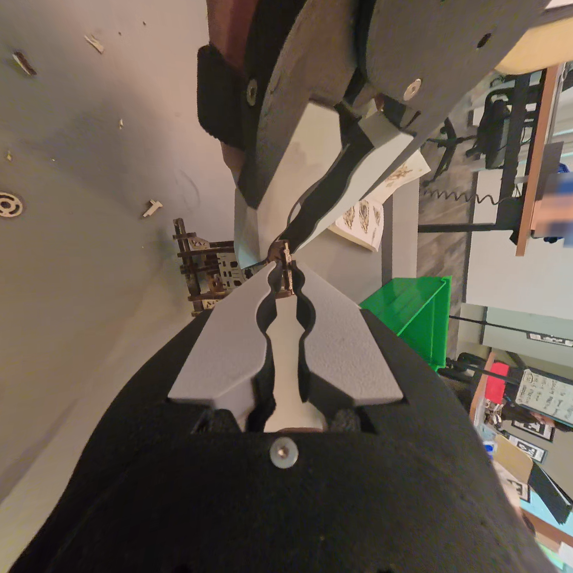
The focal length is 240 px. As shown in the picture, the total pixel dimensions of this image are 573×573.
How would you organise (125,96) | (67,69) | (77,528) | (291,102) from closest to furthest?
(77,528) < (291,102) < (67,69) < (125,96)

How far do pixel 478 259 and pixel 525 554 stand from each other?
490.5 cm

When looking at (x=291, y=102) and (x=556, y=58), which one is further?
(x=556, y=58)

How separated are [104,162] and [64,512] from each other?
19.2cm

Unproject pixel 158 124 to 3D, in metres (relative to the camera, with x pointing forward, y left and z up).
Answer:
(0.182, 0.097, 0.123)

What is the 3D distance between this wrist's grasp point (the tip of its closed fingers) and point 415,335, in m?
0.491

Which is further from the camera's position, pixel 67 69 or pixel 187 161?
pixel 187 161

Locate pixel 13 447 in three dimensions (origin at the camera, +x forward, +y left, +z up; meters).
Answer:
(0.151, 0.172, -0.101)

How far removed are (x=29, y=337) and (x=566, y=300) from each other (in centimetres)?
509.0

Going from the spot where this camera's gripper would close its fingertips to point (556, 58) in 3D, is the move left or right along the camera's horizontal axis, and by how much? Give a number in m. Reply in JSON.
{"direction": "right", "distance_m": 0.235}

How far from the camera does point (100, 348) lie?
0.578ft

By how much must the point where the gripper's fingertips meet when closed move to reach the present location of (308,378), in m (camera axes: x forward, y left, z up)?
(-0.082, -0.006, -0.042)

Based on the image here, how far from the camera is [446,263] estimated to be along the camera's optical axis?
3.306 metres

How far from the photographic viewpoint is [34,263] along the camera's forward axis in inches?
5.79

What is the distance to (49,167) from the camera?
146mm

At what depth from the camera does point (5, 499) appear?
15.2 cm

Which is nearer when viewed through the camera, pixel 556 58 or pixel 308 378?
pixel 308 378

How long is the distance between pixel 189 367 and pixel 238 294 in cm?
3.8

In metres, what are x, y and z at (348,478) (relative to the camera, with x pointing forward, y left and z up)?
(0.046, -0.012, -0.037)

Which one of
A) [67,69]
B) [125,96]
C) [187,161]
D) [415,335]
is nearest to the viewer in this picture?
[67,69]

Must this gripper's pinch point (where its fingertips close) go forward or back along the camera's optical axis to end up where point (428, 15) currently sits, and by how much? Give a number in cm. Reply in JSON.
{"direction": "back", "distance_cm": 9.5}

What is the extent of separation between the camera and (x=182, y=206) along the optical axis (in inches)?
7.95

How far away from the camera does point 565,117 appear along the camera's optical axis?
2.769 m

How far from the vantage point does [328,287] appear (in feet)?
0.354

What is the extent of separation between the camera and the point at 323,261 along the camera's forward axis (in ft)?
1.129

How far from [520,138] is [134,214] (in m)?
1.740

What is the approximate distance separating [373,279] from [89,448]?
1.502 ft
